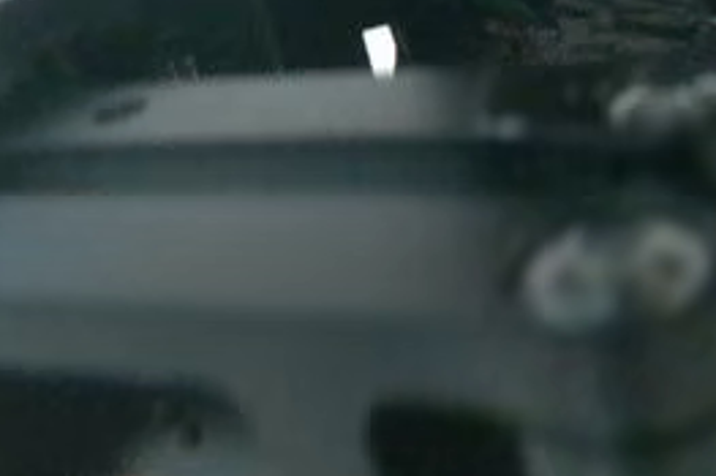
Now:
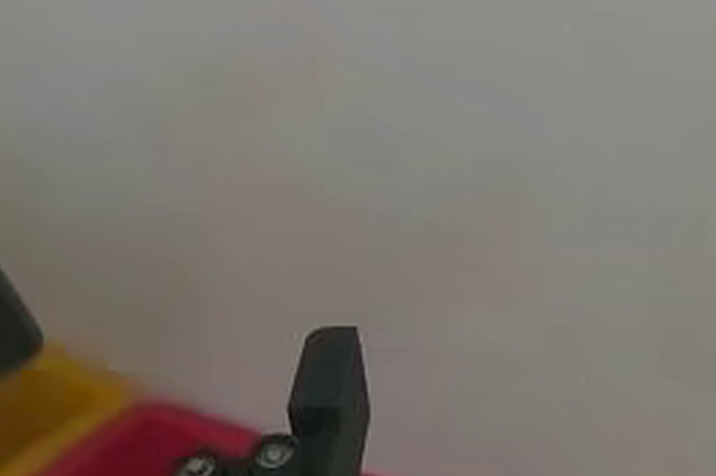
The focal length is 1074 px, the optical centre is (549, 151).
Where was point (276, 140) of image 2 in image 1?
hidden
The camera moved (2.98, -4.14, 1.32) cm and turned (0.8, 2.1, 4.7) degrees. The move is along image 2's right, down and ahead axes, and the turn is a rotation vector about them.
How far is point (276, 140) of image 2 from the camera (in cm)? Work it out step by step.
In image 1: hidden, so can't triangulate
Depth ≈ 40.2 cm
